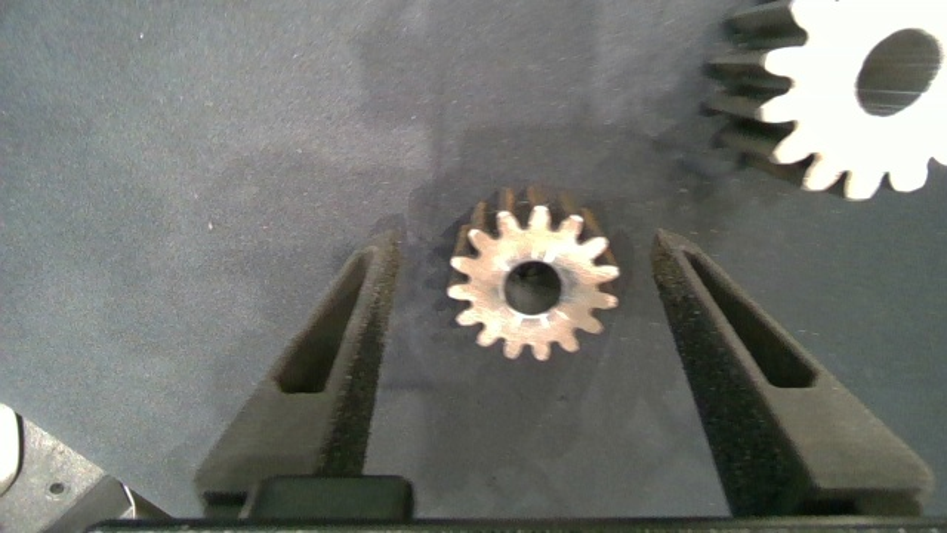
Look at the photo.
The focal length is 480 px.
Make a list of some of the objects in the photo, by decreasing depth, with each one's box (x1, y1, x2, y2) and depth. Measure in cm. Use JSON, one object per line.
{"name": "metal gear", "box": [447, 188, 619, 361], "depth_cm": 10.7}
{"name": "metal gear", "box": [709, 0, 947, 200], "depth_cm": 9.9}

